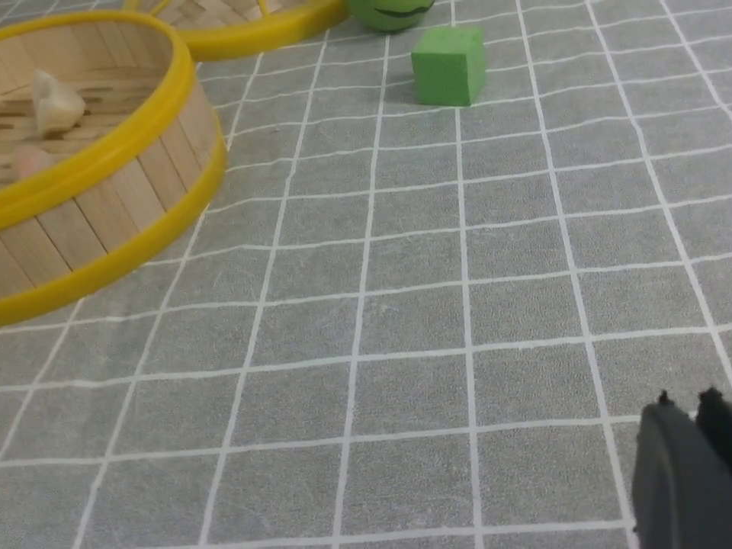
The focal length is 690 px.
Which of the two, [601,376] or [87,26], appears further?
[87,26]

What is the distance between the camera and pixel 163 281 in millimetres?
362

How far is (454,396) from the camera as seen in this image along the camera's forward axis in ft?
0.887

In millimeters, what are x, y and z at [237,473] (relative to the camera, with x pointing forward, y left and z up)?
(266, 49, -76)

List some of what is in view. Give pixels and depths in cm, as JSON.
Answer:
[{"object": "grey tablecloth", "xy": [521, 305], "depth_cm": 29.7}, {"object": "steamer", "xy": [103, 191], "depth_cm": 34.5}]

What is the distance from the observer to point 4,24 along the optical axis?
27.56 inches

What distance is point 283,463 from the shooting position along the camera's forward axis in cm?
26.5

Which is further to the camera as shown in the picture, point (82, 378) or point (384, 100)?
point (384, 100)

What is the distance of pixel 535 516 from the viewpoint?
0.747 ft

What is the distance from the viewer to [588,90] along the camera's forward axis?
41.5cm

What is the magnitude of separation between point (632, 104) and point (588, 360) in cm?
19.5

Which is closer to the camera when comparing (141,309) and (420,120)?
(141,309)

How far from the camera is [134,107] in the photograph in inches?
17.82

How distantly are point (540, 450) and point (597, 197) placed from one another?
149 millimetres

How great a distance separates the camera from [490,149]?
39.1 centimetres

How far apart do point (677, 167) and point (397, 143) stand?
0.158 meters

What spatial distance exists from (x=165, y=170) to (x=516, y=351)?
0.684 feet

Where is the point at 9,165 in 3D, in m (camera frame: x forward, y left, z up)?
(0.429, 0.210, 0.065)
